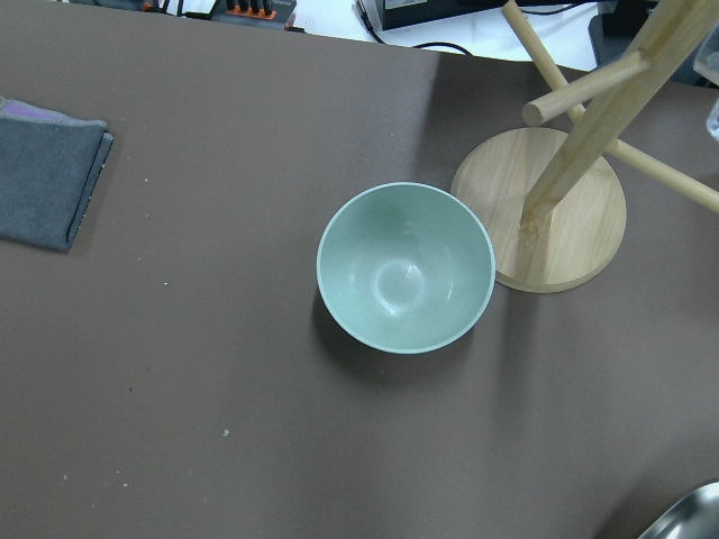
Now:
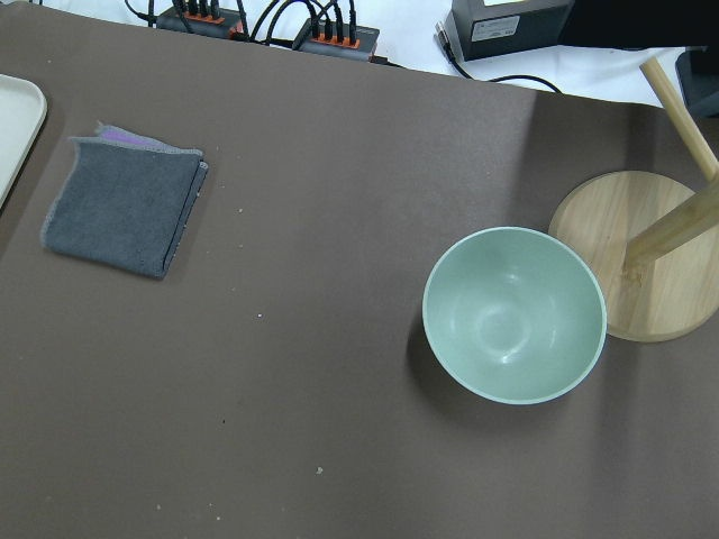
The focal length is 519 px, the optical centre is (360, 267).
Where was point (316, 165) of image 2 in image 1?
[222, 133]
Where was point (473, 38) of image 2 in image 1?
[387, 6]
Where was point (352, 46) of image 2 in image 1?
[267, 17]
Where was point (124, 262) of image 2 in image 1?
[26, 235]
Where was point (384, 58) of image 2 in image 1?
[301, 29]
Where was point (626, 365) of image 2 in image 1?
[525, 316]
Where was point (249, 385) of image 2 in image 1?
[156, 353]
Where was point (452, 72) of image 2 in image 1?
[366, 39]
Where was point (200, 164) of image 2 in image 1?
[104, 135]
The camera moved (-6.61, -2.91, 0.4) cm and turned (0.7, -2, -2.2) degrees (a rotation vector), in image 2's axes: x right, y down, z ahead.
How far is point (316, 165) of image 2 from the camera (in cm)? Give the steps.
Same point in image 1: (222, 133)
Lens distortion: small
Corrected for the turn = (222, 133) rotated by (-0.7, 2, 2.2) degrees = (247, 136)
Parallax in x = 247 - 316 = -69 px
Pixels from centre = 247 - 360 = -113 px
Depth = (focal length * move right - pixels from centre * move ahead) / parallax = (519 * (-6.61) - (-113) * 0.4) / (-69) = (-3430.59 - (-45.2)) / (-69) = -3385.39 / (-69) = 49.1 cm
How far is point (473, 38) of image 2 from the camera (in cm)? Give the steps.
Same point in image 1: (387, 6)
Lens distortion: small
Corrected for the turn = (387, 6) rotated by (-0.7, 2, 2.2) degrees = (415, 15)
Parallax in x = 415 - 473 = -58 px
Pixels from centre = 415 - 360 = 55 px
Depth = (focal length * move right - pixels from centre * move ahead) / parallax = (519 * (-6.61) - 55 * 0.4) / (-58) = (-3430.59 - 22) / (-58) = -3452.59 / (-58) = 59.5 cm
